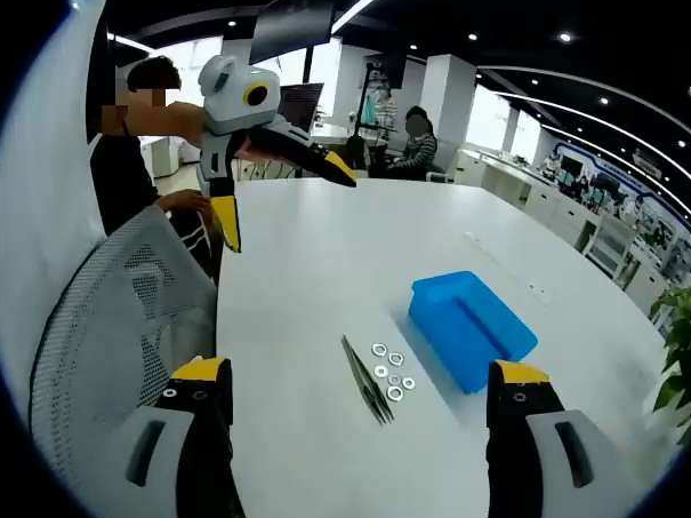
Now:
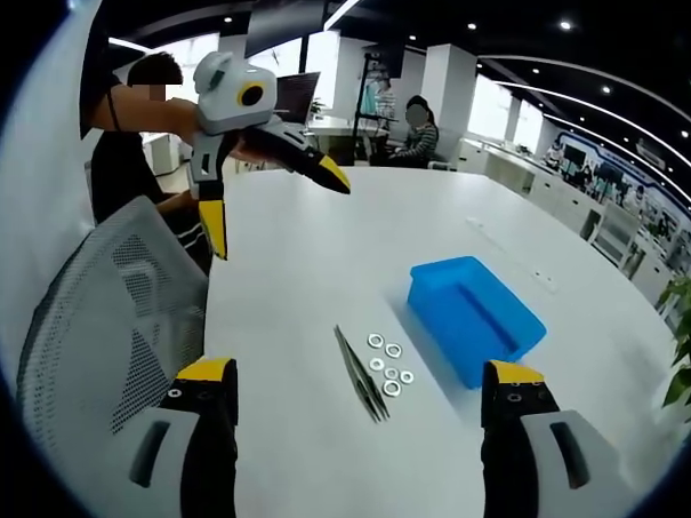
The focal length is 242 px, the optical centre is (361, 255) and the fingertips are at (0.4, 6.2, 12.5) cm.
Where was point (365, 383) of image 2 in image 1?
[371, 389]
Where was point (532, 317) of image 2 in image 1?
[525, 328]
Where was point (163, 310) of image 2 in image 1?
[168, 311]
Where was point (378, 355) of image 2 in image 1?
[382, 363]
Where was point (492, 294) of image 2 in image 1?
[488, 307]
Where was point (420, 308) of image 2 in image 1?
[421, 320]
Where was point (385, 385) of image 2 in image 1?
[389, 391]
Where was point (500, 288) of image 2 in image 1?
[496, 302]
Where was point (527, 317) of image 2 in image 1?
[520, 329]
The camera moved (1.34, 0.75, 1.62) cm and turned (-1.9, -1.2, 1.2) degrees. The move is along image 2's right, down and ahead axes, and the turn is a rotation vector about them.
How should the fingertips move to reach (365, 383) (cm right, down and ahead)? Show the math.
In image 1: (371, 389)
Lens distortion: significant, but it mostly cancels in the depth
With the camera's turn undone = (371, 389) rotated by (1.9, 1.2, -1.2) degrees = (379, 379)
Parallax in x = 379 - 365 = 14 px
Pixels from centre = 379 - 361 = 18 px
Depth = (focal length * move right - pixels from centre * move ahead) / parallax = (242 * 1.34 - 18 * 1.62) / 14 = (324.28 - 29.16) / 14 = 295.12 / 14 = 21.1 cm
Right of the camera ≈ 0.4 cm
Down from the camera ≈ 12.5 cm
From the fingertips = (right, down, depth) - fingertips = (0.4, 12.5, 21.1) - (0.4, 6.2, 12.5) = (0.0, 6.3, 8.6) cm
Between the fingers? no
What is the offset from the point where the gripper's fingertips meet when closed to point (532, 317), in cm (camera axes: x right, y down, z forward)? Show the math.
In image 1: (525, 328)
Lens distortion: too large to triangulate
Estimated depth ≈ 24.2 cm
Right of the camera ≈ 21.6 cm
Down from the camera ≈ 7.9 cm
From the fingertips = (right, down, depth) - fingertips = (21.6, 7.9, 24.2) - (0.4, 6.2, 12.5) = (21.2, 1.7, 11.7) cm
Between the fingers? no
